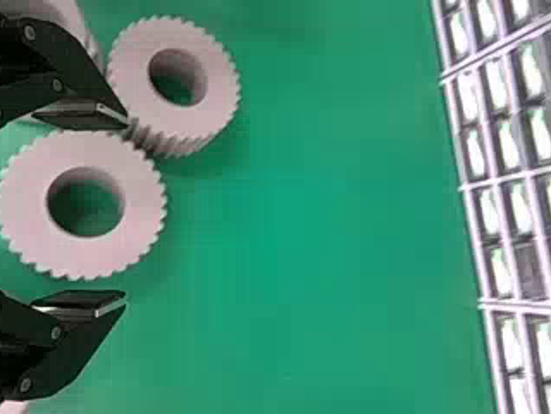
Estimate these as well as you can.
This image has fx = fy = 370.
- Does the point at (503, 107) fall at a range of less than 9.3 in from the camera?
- No.
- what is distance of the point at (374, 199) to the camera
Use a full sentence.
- The point at (374, 199) lies at roughly 17.9 in from the camera.
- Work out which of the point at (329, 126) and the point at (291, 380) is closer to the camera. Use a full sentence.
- Out of the point at (329, 126) and the point at (291, 380), closest to the camera is the point at (291, 380).
